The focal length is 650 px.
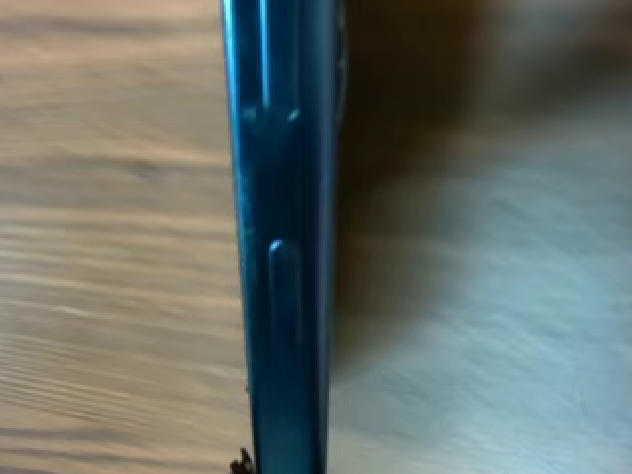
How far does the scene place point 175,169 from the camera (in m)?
0.138

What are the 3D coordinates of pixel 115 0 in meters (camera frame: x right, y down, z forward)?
(-0.038, -0.044, 0.123)

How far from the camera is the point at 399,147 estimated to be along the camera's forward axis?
11.7 cm

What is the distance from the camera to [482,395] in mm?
138

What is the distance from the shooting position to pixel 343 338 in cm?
14.5

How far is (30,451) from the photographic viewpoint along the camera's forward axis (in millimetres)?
229

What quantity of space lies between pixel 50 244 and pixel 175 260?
3.8 centimetres

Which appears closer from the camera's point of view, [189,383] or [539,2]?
[539,2]

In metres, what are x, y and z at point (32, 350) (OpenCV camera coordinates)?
(-0.086, 0.035, 0.193)

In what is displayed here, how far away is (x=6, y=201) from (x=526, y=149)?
12.6 centimetres

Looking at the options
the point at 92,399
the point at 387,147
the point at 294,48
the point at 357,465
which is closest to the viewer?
the point at 294,48

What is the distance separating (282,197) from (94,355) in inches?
5.62

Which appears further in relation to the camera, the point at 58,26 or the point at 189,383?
the point at 189,383

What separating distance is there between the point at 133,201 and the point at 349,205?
0.053m

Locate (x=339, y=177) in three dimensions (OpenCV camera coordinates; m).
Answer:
(0.005, -0.011, 0.124)

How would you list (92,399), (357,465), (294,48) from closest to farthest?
(294,48), (357,465), (92,399)

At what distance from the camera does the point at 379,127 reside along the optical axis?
0.116 metres

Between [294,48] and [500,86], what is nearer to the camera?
[294,48]

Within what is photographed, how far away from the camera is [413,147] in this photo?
0.116 m

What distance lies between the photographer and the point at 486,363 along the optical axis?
0.438 feet

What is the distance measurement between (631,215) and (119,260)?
0.374 feet

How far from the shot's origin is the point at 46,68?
137 mm
